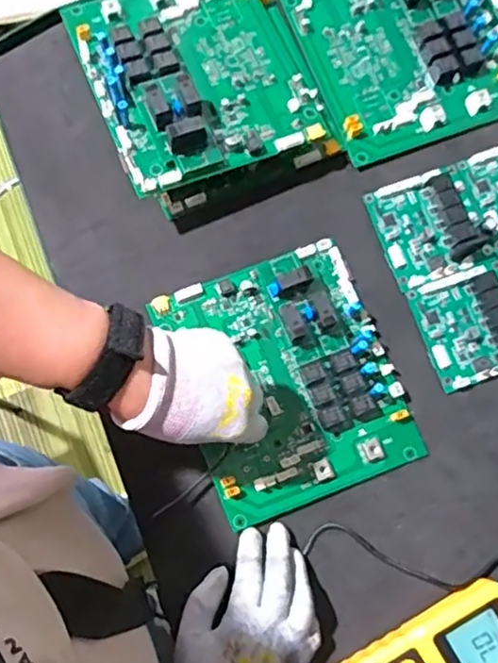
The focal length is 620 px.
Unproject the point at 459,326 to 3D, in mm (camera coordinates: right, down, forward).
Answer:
(178, -2, 536)

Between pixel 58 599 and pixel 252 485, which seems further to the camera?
pixel 252 485

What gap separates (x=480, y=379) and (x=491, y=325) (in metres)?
0.047

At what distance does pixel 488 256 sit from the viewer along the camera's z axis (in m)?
0.556

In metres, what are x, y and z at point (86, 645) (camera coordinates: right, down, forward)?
(-0.092, 0.177, 0.329)

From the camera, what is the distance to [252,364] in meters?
0.517

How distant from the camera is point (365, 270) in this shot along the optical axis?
21.54 inches

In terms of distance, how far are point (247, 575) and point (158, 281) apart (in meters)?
0.252

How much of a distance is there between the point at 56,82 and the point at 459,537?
0.524 meters

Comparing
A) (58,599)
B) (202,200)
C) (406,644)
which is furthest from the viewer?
(202,200)

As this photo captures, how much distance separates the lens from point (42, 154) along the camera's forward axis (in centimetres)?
56.0

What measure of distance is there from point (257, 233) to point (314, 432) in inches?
7.13

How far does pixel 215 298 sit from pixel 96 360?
18.3 centimetres

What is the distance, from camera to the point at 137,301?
1.721 ft

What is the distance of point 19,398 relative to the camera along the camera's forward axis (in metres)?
1.310

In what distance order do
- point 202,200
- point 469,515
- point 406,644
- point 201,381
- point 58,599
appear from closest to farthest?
point 58,599 < point 201,381 < point 406,644 < point 469,515 < point 202,200

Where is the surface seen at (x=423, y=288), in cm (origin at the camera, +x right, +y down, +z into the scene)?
(14.9, -3.5, 54.4)

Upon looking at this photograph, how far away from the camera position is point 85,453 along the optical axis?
1279mm

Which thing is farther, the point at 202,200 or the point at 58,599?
the point at 202,200

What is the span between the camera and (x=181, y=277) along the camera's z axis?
53.6 centimetres

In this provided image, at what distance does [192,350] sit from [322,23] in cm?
36.6

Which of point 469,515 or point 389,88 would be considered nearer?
point 469,515

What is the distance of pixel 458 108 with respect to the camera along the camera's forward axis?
58.8cm
